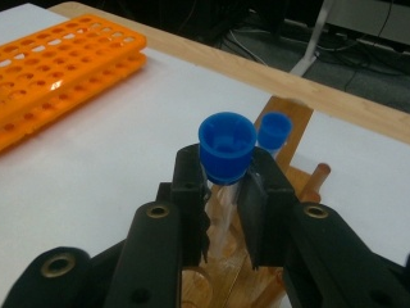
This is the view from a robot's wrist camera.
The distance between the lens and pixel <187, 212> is 7.6 cm.
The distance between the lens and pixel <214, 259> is 12.3 cm.
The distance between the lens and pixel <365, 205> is 26.7 cm.
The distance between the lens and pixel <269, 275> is 20.2 cm.
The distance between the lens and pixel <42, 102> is 28.0 cm.
